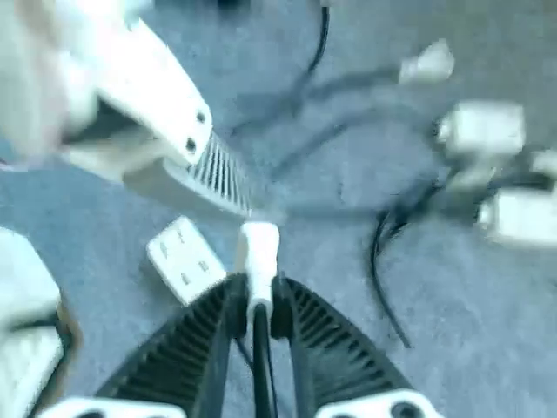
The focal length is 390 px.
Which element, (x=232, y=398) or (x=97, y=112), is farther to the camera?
(x=232, y=398)

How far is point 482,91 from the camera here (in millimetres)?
309

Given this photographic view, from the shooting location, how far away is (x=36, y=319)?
8.87 inches

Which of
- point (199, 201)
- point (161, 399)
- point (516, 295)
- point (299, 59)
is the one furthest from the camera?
point (299, 59)

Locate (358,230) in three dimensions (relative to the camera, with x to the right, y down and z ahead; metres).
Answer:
(0.048, 0.014, 0.268)

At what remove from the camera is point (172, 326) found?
0.098 m

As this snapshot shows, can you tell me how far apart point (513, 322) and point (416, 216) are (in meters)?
0.093

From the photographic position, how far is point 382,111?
0.968 feet

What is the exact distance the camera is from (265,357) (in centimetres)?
10.7

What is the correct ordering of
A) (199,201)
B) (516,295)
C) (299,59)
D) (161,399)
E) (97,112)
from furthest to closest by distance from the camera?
(299,59), (516,295), (199,201), (97,112), (161,399)

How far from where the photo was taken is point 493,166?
292 millimetres

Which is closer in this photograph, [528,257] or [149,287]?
[149,287]

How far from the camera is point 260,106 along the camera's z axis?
0.285 metres

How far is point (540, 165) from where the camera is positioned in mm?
291

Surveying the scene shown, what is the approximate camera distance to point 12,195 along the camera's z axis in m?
0.251

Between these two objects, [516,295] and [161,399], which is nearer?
[161,399]

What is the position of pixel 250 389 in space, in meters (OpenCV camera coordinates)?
(-0.022, 0.107, 0.234)

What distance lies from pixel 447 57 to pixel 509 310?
19.6cm

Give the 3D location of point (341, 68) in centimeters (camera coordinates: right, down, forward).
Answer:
(4.2, -10.8, 30.1)

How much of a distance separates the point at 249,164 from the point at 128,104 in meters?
0.155

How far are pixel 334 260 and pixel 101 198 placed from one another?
0.158 meters

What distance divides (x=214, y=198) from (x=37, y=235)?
6.26 inches

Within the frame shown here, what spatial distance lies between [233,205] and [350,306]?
128 millimetres
